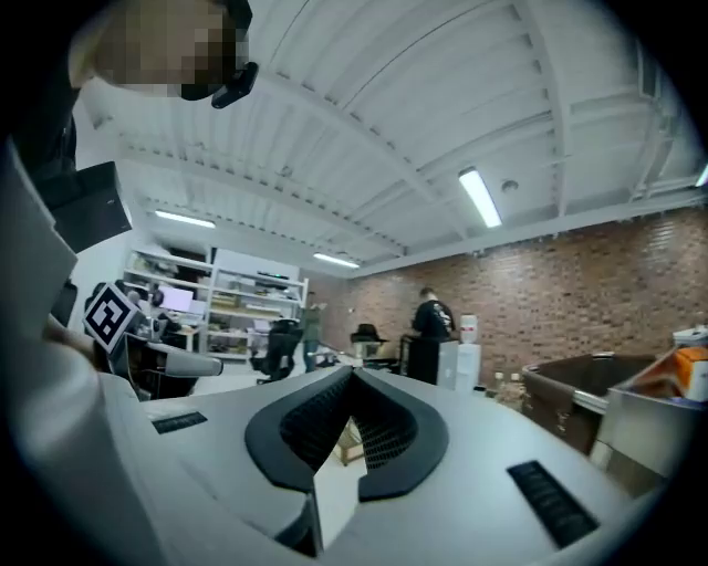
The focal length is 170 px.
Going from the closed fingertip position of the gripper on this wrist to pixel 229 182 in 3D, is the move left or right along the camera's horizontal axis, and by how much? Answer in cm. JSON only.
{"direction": "left", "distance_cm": 215.8}

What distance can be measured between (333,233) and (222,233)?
138.30 inches

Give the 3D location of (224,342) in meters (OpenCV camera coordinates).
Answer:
(-3.777, 1.748, 4.153)

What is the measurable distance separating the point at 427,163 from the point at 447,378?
2828mm

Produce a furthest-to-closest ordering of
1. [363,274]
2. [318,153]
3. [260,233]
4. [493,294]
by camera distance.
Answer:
[363,274] → [260,233] → [493,294] → [318,153]

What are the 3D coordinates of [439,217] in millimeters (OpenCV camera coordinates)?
(1976, -1470, 3225)

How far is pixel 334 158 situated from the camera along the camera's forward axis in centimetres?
214.0

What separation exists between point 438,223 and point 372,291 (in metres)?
3.311

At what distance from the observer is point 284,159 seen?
2145 millimetres

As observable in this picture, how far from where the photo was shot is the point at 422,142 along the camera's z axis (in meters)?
1.677

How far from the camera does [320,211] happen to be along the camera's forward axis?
3.426 metres

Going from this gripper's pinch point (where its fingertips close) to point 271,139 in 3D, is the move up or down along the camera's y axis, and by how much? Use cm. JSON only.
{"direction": "up", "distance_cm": 208.7}

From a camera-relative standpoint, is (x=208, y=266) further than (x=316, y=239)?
No

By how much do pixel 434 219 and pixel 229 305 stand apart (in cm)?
538.1

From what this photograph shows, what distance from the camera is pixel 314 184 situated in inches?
106.81

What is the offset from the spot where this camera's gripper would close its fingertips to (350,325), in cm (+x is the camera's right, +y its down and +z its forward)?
(3.4, 169.3, 675.4)

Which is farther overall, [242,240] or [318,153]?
[242,240]

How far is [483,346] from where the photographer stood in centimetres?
273.9

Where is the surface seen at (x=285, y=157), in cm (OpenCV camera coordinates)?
(-97.9, -196.1, 210.2)

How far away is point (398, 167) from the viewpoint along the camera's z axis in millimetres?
1904

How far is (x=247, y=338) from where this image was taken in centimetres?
400.7

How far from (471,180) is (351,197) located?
6.955 feet

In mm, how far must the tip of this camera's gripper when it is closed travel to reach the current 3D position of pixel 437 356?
1701

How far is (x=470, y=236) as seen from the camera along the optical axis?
333.7cm

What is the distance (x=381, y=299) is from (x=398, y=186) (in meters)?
3.749

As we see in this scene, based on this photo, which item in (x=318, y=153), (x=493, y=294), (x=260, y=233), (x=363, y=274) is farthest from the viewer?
(x=363, y=274)
